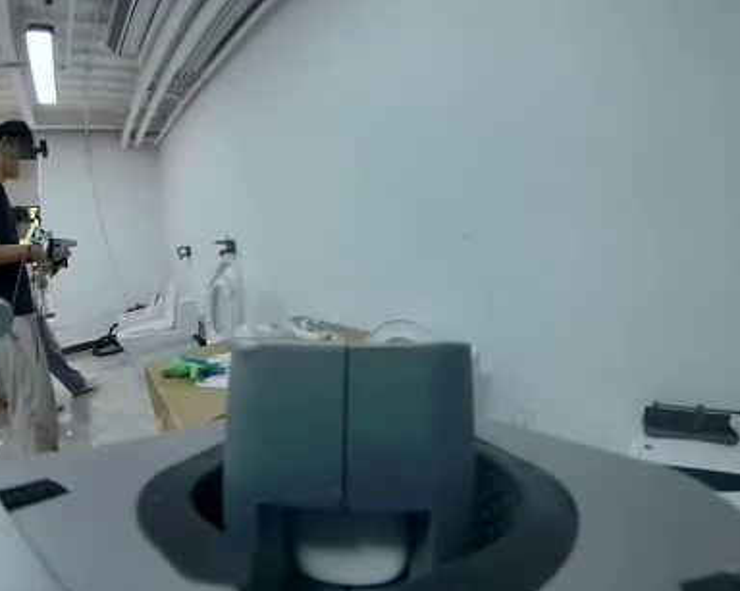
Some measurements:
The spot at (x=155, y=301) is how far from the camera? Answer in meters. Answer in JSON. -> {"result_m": 2.75}
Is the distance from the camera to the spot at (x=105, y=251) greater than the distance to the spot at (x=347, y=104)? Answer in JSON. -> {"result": true}
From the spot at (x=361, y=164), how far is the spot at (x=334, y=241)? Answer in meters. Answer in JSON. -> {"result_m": 0.37}
